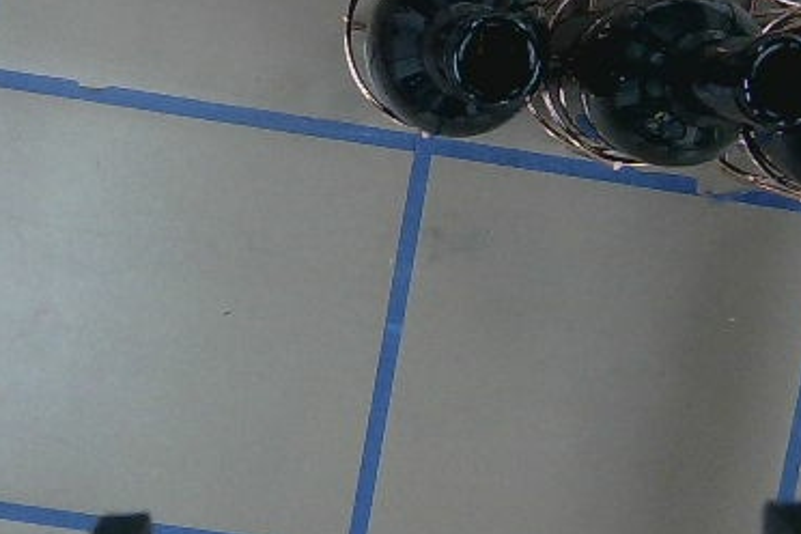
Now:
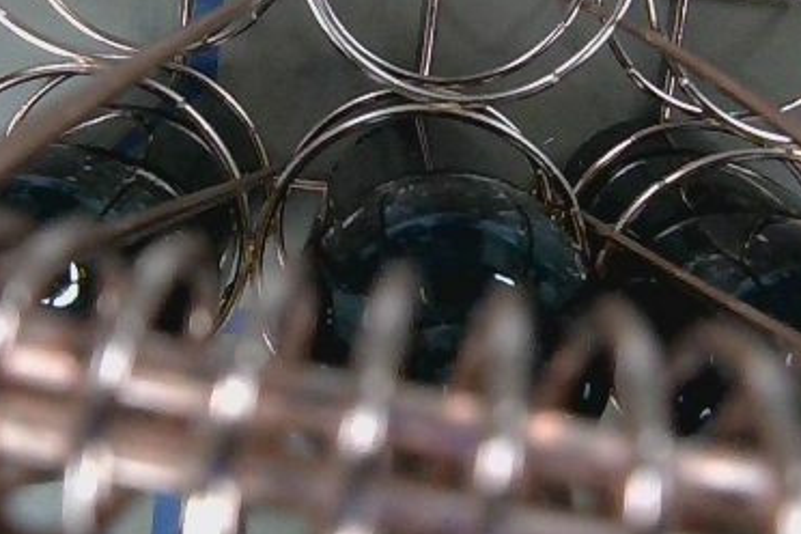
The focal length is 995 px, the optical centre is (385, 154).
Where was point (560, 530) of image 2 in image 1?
moved
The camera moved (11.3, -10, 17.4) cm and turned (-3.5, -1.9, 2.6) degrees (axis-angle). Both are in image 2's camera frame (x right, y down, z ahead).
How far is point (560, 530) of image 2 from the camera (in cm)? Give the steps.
In image 1: it moved, so can't triangulate
Depth by eye ≈ 11.3 cm
